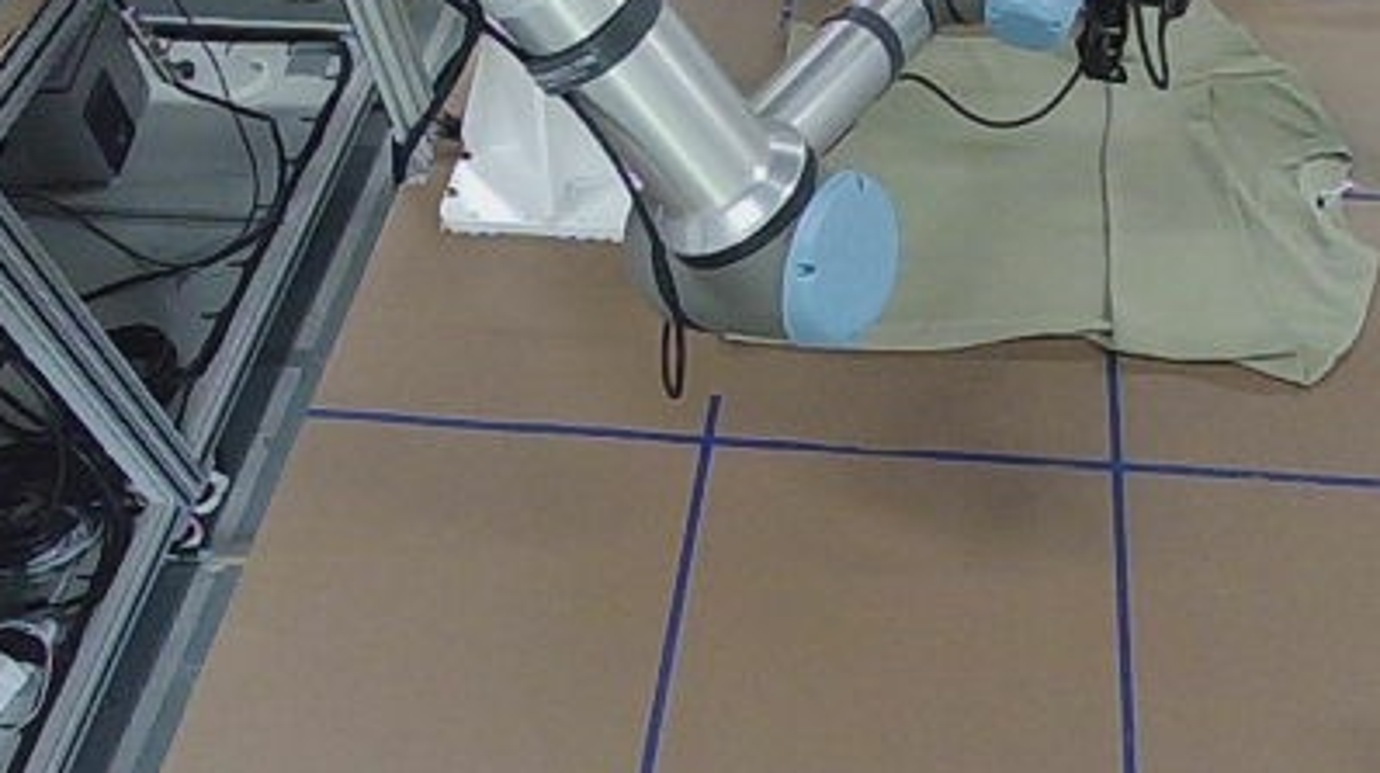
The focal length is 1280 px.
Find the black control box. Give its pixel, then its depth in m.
(81, 119), 2.389 m
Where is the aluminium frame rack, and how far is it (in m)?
(29, 424), 2.097 m
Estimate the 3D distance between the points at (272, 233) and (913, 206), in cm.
156.1
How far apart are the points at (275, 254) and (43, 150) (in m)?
0.474
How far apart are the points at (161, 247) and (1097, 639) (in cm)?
210.8
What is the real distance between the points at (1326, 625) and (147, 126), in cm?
251.0
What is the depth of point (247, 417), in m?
2.287
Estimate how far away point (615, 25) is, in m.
0.706
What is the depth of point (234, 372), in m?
2.239
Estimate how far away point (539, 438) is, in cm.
125.7
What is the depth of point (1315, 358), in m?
1.303
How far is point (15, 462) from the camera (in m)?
2.067
